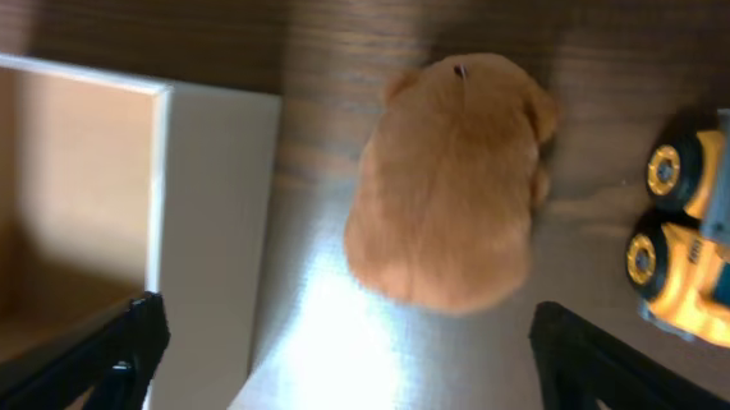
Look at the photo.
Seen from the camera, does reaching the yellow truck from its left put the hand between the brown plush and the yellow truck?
Yes
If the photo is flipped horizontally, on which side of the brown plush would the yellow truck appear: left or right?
Left
